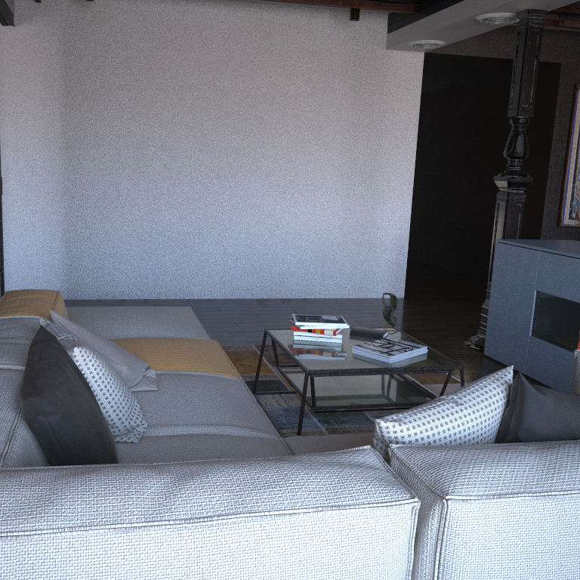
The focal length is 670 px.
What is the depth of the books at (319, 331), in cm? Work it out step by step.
Opposite edges: (290, 329), (341, 334)
True size ≈ 26.4 cm
Size in the image = √((341 − 290)² + (334 − 329)²) = 51 px
Distance from the camera = focal length × true size ÷ size in the image = 670 × 26.4 ÷ 51 = 346.8 cm
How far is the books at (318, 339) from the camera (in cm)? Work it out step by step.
Opposite edges: (293, 337), (342, 339)
True size ≈ 25.7 cm
Size in the image = √((342 − 293)² + (339 − 337)²) = 49 px
Distance from the camera = focal length × true size ÷ size in the image = 670 × 25.7 ÷ 49 = 351.4 cm
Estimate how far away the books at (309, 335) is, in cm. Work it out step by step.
Opposite edges: (293, 335), (342, 336)
True size ≈ 25.6 cm
Size in the image = √((342 − 293)² + (336 − 335)²) = 49 px
Distance from the camera = focal length × true size ÷ size in the image = 670 × 25.6 ÷ 49 = 350.0 cm
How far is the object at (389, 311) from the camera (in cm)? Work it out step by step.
Opposite edges: (387, 292), (387, 329)
True size ≈ 20.1 cm
Size in the image = 329 − 292 = 37 px
Distance from the camera = focal length × true size ÷ size in the image = 670 × 20.1 ÷ 37 = 364.0 cm
